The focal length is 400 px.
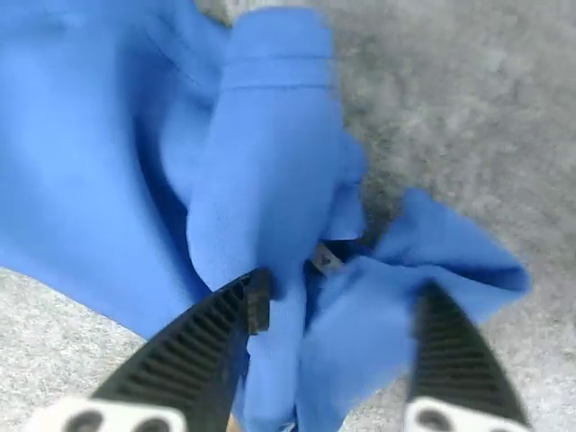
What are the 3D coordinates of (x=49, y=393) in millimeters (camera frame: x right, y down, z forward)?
(-142, 102, 233)

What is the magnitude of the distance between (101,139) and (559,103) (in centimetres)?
15.3

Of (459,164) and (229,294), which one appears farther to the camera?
(459,164)

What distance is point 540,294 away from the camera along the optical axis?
18.4 cm

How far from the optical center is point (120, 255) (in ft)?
0.46

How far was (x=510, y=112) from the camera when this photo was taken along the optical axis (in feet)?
0.48

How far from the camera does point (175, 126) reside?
0.422 ft

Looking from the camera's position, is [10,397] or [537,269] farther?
[10,397]

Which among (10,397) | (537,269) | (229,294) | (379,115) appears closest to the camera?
(229,294)

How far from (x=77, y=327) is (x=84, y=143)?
12.6cm

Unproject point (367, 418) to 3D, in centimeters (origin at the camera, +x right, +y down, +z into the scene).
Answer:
(4.0, 11.5, 23.3)

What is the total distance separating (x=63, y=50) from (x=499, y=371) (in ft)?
0.45

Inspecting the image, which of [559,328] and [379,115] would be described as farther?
[559,328]

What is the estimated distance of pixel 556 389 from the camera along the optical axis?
0.704ft

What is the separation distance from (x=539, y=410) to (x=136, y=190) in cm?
23.8

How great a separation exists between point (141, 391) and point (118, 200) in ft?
0.21

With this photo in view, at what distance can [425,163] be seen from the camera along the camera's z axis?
0.512 ft

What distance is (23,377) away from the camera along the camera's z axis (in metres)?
0.23

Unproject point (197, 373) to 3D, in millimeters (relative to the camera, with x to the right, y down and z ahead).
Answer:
(-22, 35, 89)

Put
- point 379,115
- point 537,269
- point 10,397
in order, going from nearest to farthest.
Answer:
point 379,115, point 537,269, point 10,397

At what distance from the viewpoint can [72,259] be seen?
0.470 feet

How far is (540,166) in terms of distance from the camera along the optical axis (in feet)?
0.51

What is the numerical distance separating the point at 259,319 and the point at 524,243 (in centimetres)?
12.0
